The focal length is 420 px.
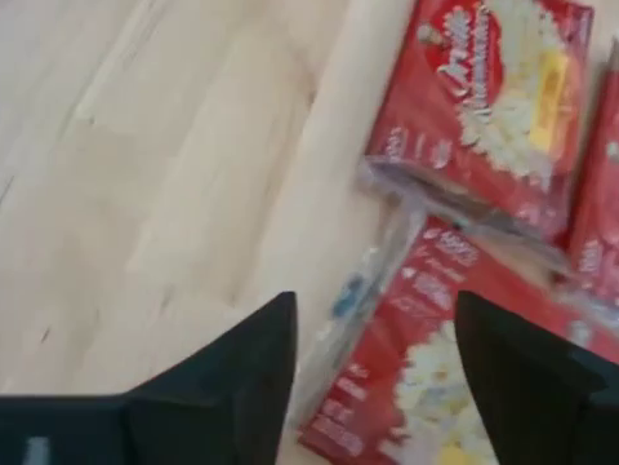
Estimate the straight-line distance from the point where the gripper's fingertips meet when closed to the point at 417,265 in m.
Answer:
0.077

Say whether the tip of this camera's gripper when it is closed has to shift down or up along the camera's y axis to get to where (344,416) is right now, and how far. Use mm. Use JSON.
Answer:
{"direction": "down", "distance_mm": 51}

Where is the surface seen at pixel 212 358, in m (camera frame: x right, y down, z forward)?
(-0.016, 0.021, 0.070)

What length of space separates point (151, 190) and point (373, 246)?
95mm

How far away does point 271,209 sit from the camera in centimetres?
17.9

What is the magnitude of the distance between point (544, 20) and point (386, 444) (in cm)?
24.5

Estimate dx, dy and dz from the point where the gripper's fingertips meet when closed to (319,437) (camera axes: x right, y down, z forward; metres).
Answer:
(-0.015, 0.057, 0.046)

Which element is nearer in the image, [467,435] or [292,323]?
[292,323]

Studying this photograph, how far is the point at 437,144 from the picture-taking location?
19.6 cm

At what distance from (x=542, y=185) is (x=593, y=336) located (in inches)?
2.94

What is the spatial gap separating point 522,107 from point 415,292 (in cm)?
11.8

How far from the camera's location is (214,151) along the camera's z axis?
183mm

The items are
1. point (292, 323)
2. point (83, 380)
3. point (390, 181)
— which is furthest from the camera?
point (390, 181)

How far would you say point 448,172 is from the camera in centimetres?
19.3

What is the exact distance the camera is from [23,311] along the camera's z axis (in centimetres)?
15.4

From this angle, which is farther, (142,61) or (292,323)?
(142,61)

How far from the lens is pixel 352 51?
0.209 m

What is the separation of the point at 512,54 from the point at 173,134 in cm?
18.2

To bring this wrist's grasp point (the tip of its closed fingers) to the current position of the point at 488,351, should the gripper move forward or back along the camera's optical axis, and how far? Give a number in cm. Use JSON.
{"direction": "back", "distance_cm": 2.4}

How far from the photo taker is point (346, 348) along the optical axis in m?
0.165

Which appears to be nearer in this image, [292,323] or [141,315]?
[292,323]

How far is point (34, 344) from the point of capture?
0.151 metres

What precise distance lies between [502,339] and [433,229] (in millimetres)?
113

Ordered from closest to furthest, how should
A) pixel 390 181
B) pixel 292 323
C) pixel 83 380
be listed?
pixel 292 323, pixel 83 380, pixel 390 181

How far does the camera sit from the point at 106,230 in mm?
167

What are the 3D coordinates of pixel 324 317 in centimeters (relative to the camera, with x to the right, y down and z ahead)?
(0.6, 3.4, 16.8)

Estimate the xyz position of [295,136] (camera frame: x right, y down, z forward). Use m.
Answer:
(-0.006, -0.044, 0.191)
